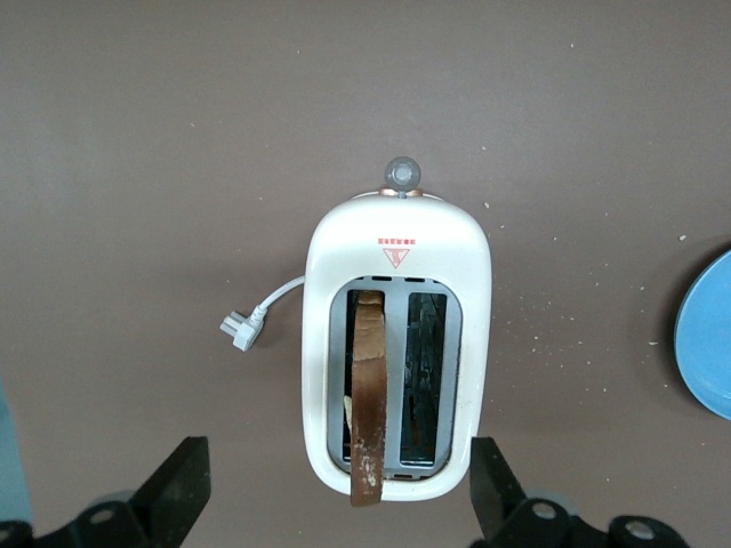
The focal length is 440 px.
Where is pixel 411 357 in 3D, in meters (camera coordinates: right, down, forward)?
(0.030, 0.056, 0.313)

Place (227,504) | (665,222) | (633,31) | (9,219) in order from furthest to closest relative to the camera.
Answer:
(227,504) > (9,219) > (665,222) > (633,31)

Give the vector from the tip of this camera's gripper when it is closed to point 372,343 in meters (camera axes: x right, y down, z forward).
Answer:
(0.013, -0.024, 0.098)

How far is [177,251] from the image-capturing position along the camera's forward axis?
1.505ft

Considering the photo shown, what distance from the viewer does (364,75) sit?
1.369 ft

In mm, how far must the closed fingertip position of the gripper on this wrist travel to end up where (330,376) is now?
143

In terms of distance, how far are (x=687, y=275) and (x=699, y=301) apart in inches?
1.10

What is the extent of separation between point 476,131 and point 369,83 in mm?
112

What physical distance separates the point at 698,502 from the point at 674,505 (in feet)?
0.082

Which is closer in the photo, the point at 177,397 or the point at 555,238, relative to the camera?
the point at 555,238

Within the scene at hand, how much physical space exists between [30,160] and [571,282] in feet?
1.849

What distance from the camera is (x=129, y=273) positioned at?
46.6 centimetres

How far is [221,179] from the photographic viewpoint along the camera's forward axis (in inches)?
17.40

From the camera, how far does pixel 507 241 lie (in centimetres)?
44.1

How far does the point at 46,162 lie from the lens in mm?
446

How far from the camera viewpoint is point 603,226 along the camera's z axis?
17.09 inches

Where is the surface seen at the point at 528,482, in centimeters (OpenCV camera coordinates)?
(17.8, 22.8, 49.2)

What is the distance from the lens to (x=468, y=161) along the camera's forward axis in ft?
1.406

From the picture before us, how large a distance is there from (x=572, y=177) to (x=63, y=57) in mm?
507

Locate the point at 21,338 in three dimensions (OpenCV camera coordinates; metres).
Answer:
(-0.386, 0.066, 0.486)

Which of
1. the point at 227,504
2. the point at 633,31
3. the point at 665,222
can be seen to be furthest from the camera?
the point at 227,504

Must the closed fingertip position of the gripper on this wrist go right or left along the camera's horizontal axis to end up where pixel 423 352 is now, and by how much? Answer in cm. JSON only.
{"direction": "right", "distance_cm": 4.8}

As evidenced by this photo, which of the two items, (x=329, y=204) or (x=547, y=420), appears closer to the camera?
(x=329, y=204)

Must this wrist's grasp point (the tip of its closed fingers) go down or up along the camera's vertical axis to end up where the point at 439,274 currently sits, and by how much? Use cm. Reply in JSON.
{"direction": "up", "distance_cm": 6.5}

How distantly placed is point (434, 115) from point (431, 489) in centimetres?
32.5

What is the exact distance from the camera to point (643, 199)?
0.427 meters

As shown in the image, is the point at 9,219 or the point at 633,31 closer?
the point at 633,31
